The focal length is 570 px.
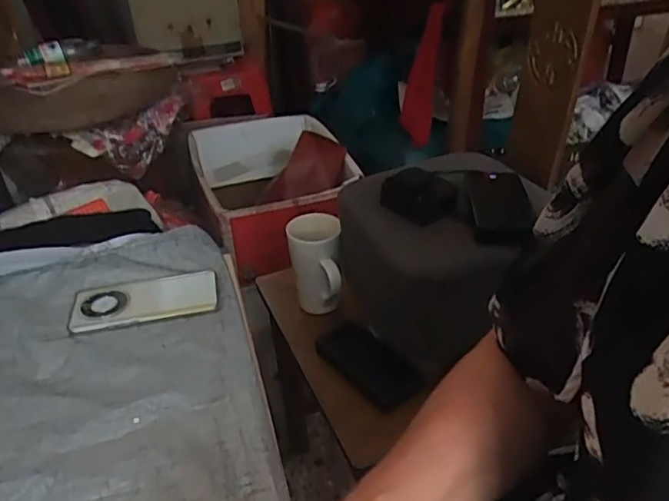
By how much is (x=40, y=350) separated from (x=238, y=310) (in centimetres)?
20.7

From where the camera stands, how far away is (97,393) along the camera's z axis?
0.533 meters

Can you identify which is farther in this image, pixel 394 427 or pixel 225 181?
pixel 225 181

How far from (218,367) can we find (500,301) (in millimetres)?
303

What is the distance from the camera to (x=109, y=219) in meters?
1.119

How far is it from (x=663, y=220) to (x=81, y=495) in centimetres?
44.1

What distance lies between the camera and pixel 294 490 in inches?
43.70

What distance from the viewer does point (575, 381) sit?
1.093 ft

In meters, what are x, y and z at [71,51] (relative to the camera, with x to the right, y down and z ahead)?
(-0.703, -0.532, 1.520)

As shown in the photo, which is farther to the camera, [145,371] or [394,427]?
[394,427]

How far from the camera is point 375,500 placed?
0.935 feet

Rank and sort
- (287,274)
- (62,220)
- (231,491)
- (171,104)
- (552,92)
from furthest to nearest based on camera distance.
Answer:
1. (171,104)
2. (62,220)
3. (287,274)
4. (552,92)
5. (231,491)

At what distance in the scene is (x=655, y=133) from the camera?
281mm

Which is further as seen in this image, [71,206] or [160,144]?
[160,144]

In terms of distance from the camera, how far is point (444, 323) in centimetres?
75.1

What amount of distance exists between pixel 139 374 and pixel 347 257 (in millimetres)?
396

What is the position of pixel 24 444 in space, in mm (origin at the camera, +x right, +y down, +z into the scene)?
(-261, 164, 480)

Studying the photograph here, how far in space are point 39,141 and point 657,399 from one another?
1.301 m

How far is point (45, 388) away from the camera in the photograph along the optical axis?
54.4cm

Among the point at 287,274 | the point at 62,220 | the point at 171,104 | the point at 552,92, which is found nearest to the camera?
the point at 552,92

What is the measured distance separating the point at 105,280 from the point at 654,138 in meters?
0.596

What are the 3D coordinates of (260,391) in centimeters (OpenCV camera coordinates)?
(-7.0, 13.3, 53.5)

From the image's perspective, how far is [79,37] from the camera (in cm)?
148.8
